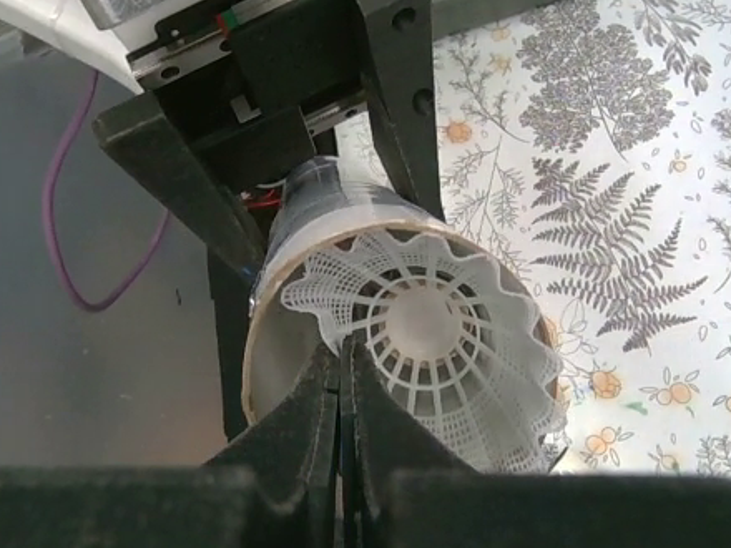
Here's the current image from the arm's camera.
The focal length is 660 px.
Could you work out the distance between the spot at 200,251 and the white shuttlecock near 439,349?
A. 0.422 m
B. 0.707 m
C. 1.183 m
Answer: A
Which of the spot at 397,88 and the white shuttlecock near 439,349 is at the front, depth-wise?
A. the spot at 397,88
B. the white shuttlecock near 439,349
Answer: B
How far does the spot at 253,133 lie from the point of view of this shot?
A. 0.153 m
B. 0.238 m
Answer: B
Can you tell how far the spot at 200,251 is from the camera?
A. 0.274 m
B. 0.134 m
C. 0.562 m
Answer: C
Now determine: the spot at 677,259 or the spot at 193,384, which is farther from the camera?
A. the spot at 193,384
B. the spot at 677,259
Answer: A
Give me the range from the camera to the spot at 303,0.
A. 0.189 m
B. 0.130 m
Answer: A
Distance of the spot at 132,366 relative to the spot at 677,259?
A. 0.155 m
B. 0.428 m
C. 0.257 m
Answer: B
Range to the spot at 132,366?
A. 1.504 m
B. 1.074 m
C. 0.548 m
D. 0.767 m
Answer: C
